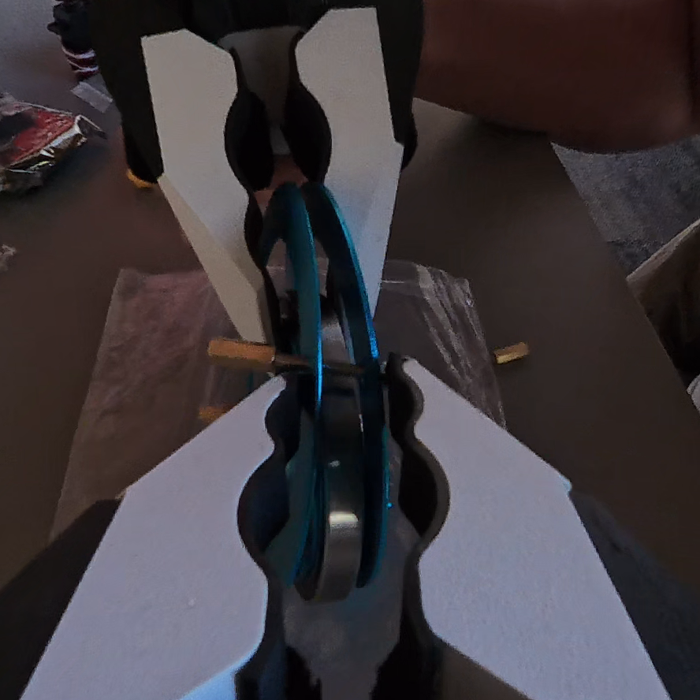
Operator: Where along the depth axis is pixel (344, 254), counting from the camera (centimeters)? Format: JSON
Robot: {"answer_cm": 15.6}
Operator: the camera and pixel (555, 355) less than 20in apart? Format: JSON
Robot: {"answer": true}
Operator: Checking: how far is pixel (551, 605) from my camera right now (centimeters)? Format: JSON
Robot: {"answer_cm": 7.4}
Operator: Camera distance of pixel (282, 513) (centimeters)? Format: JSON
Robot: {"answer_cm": 10.5}
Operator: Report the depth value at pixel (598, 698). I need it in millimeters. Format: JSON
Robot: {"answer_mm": 62}
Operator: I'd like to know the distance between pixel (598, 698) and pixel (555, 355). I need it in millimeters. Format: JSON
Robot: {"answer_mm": 234}
